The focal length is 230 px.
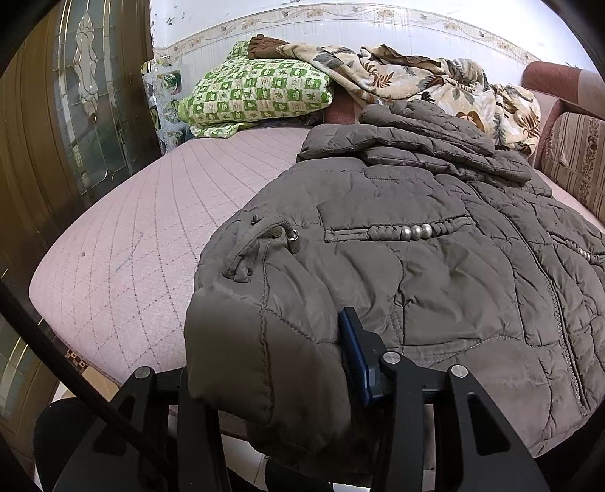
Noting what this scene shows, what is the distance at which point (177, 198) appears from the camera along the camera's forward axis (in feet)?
1.028

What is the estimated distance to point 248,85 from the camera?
1.818 feet

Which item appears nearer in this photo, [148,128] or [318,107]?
[318,107]

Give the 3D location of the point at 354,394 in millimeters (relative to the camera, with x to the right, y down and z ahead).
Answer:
(20, 53, 73)

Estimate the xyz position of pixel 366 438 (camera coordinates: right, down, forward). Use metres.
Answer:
(0.025, 0.071, 0.065)

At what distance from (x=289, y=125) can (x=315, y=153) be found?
0.462m

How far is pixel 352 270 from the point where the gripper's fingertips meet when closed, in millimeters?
41

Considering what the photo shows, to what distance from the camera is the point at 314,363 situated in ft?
0.240

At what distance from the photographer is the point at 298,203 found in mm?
194

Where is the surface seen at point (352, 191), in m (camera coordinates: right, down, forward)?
(0.049, -0.058, 0.211)

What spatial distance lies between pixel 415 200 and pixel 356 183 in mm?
63

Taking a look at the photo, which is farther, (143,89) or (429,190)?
(143,89)

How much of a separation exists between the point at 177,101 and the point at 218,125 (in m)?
0.391

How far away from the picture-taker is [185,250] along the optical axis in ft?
0.673

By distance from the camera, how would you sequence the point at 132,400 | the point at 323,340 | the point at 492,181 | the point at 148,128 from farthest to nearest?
the point at 148,128 > the point at 492,181 > the point at 323,340 > the point at 132,400

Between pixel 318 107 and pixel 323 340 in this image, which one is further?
pixel 318 107

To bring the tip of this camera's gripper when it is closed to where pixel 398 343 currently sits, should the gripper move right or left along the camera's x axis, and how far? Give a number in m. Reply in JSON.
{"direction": "right", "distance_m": 0.050}

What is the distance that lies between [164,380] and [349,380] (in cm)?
7.0

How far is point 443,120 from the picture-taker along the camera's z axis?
0.309 meters

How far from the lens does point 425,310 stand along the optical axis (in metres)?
0.113

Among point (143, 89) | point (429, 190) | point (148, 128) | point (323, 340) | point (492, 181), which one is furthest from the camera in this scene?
point (148, 128)

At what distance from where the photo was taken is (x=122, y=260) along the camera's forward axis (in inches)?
8.01

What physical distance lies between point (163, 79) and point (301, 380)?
3.843ft

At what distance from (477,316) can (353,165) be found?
23.3 centimetres

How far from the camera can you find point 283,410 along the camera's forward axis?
0.061m

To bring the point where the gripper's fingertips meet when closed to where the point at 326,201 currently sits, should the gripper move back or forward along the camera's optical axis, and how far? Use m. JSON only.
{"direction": "forward", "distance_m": 0.068}

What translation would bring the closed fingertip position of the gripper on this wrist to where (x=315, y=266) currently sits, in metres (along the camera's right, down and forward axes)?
(0.009, -0.026, 0.008)
